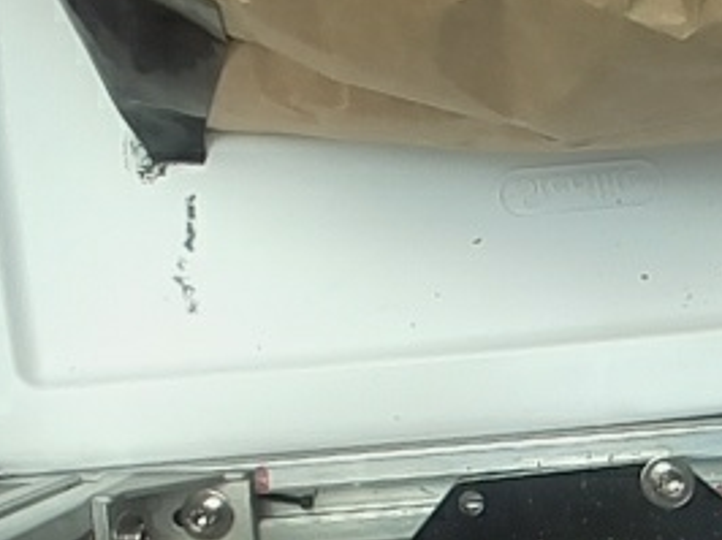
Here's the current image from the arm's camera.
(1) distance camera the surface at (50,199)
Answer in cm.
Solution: 31.9 cm
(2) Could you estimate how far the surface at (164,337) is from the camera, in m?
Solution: 0.305 m
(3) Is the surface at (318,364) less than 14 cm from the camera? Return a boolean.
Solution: false
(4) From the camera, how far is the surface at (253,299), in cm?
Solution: 30.1 cm
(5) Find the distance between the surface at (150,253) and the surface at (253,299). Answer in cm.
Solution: 3.9 cm
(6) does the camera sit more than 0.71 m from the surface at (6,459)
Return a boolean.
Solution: false
